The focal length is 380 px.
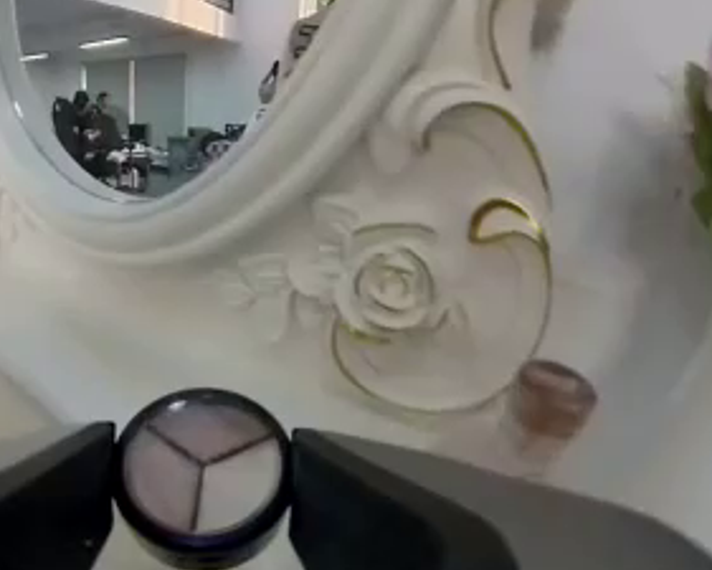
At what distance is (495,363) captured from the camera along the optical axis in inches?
8.66

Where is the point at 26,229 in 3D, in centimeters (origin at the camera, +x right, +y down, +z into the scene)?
(-34.8, -5.5, 30.5)

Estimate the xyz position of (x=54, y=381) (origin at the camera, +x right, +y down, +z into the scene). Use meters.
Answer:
(-0.195, 0.073, 0.201)

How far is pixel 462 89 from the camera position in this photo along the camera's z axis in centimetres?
17.6

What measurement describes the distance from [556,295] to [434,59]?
128 mm

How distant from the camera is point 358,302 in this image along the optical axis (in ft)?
0.702

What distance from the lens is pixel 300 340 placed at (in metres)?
0.252

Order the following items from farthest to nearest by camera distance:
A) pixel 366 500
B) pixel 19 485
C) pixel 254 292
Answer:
1. pixel 254 292
2. pixel 366 500
3. pixel 19 485

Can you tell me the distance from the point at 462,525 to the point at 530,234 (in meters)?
0.162

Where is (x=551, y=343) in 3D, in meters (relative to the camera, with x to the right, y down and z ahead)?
(0.103, 0.031, 0.209)

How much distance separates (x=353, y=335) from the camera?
0.771 ft

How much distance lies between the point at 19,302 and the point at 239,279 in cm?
23.1

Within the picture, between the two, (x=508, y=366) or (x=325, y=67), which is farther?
(x=508, y=366)

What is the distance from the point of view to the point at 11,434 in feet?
0.755

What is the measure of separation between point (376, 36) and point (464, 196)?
0.089m

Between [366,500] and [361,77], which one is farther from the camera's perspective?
[361,77]

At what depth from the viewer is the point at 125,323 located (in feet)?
0.930

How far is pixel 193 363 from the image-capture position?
0.262 metres

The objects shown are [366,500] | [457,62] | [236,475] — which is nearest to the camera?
[366,500]

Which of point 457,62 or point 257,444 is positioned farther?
point 457,62

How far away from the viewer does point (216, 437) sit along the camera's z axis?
97 mm

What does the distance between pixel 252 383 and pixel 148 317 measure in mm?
110
